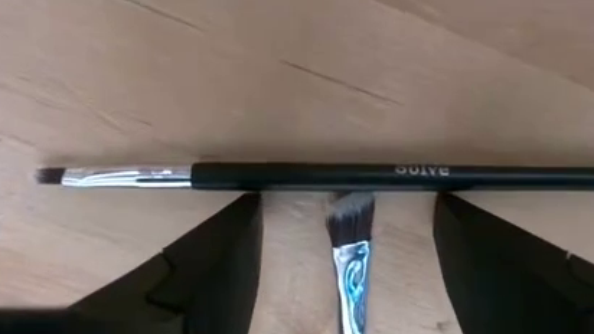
> From this vantage point, how far off is the point at 290,0? (in millimeters) Leave out the unit.
87
> camera to the point at 172,107 distance pls
(in millimeters) Leave out the unit.
101
> Measure how far the point at 333,45 and the point at 290,0 are from each other. (in millimeters) Leave out the unit.
12
> Hey, which is nearer the camera, the point at 54,282 or the point at 77,111?
point at 77,111
> Estimate the distance from the camera to the point at 182,43. (in millimeters) Leave out the unit.
93
> Where along the depth axis is the point at 257,281, counting from the camera? (in millimeters) Leave out the unit.
99
> From this vantage point, how far off is the point at 333,45? (in millimeters) Leave out the unit.
91
